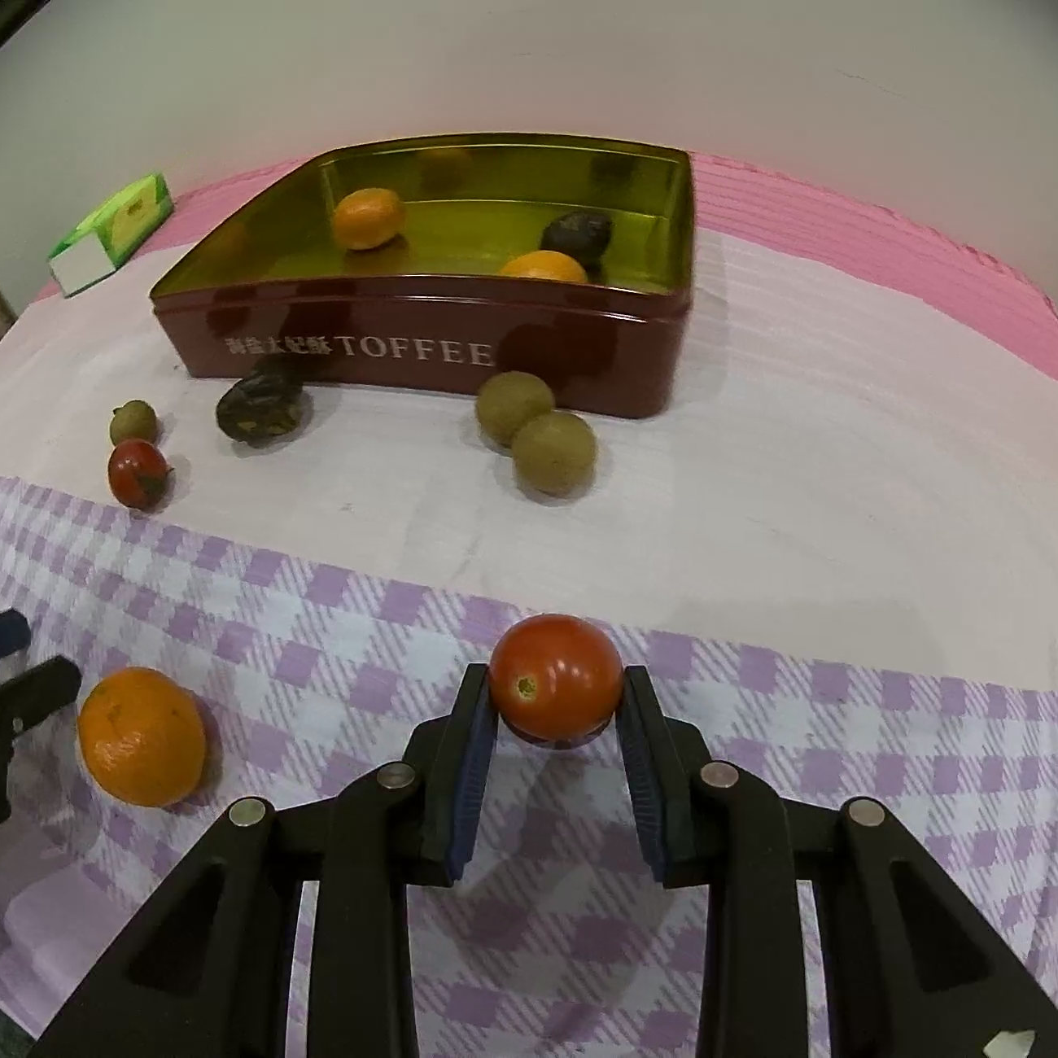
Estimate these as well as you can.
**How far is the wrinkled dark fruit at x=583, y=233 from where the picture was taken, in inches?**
approx. 7.8 inches

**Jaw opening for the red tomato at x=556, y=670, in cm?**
approx. 2.9 centimeters

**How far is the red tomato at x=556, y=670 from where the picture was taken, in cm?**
approx. 10.2 centimeters

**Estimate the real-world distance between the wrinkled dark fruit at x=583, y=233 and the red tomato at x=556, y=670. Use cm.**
approx. 19.7 centimeters

